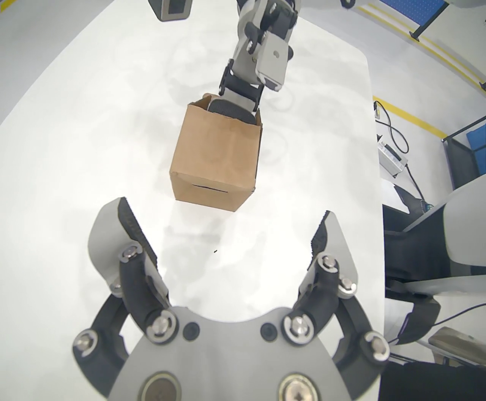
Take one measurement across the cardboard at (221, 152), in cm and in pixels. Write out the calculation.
Real span ≈ 7.9 cm
Edge pixels: (177, 143), (257, 160)
Span in the image = √((257 − 177)² + (160 − 143)²) = 82 px
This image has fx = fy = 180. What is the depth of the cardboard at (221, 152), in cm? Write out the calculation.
Depth = focal length × real span / span in the image = 180 × 7.9 / 82 = 17.3 cm
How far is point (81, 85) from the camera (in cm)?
24.7
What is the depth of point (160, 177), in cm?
23.8
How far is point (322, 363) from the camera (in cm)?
5.0
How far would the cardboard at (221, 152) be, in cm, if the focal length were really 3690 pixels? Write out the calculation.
Depth = focal length × real span / span in the image = 3690 × 7.9 / 82 = 355.5 cm
